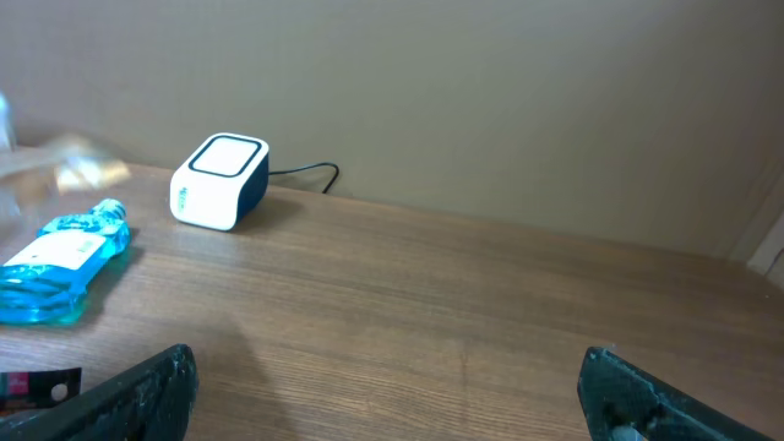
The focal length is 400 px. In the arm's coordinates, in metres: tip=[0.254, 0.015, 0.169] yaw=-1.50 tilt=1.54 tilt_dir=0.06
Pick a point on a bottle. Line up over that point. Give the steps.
Bottle: pixel (47, 275)
Going straight down, the gripper lands: below the picture
Gap right in the picture: about -0.263 m
Gap up in the picture: about 0.201 m
Picture right, in the arm's axes = (cos(yaw), sin(yaw)) = (cos(-1.50), sin(-1.50)) = (0.071, -0.997)
Picture up, in the arm's axes = (-sin(yaw), cos(yaw)) = (0.997, 0.071)
Move = gap right * picture right + gap up * picture up = -0.263 * (0.071, -0.997) + 0.201 * (0.997, 0.071) = (0.182, 0.276) m
New position = tip + move = (0.254, 0.015) + (0.182, 0.276) = (0.436, 0.291) m
Distance to move = sqrt(0.182^2 + 0.276^2) = 0.331 m
Lined up to begin with (within 0.02 m)? 0.331 >= 0.02, so no
